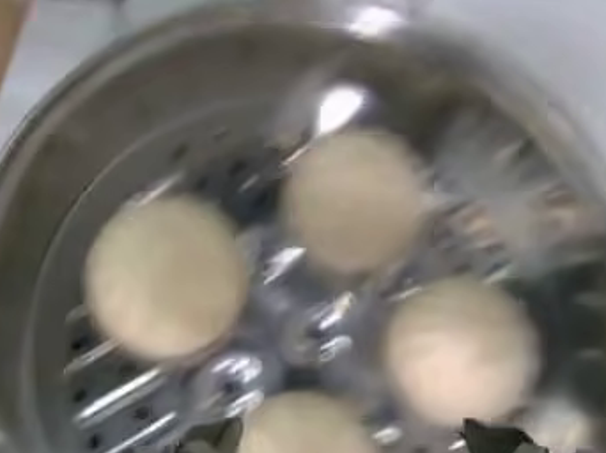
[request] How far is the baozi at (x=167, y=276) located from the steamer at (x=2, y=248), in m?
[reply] 0.067m
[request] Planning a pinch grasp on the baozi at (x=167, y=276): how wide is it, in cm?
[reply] 7.7cm
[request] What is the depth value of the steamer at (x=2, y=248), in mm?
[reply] 235mm
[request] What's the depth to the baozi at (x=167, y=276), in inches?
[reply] 10.4in
